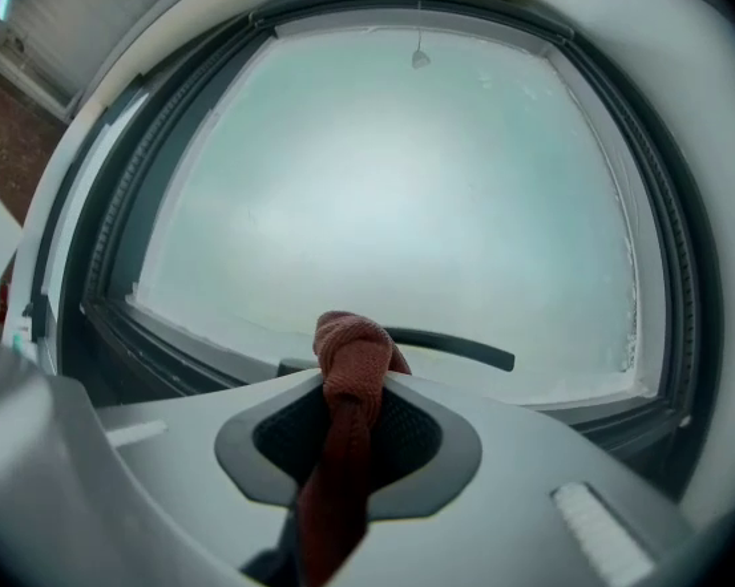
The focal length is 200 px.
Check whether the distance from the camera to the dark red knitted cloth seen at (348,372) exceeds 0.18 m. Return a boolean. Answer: False
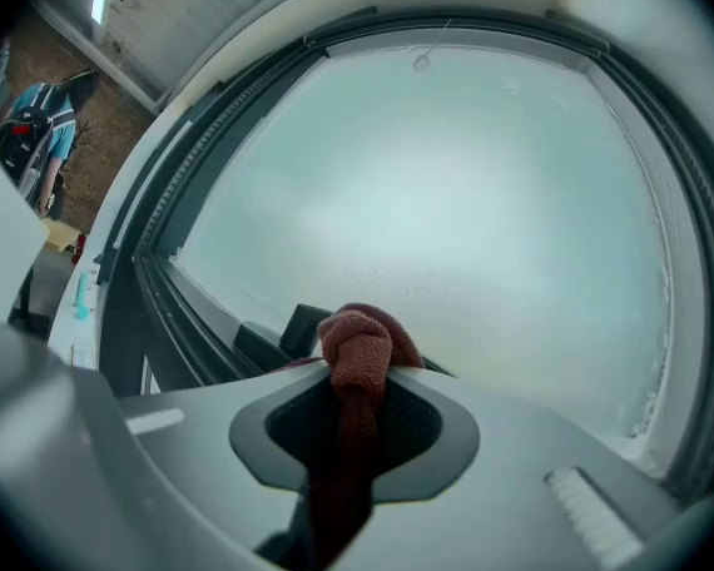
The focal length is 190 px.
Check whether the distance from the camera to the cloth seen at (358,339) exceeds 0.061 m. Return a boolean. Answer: True
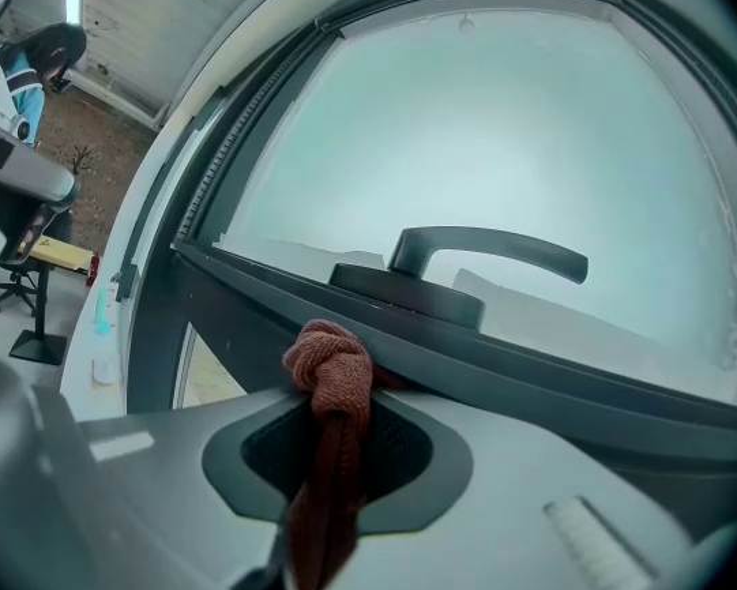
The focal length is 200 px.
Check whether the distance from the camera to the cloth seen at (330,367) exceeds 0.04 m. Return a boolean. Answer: True
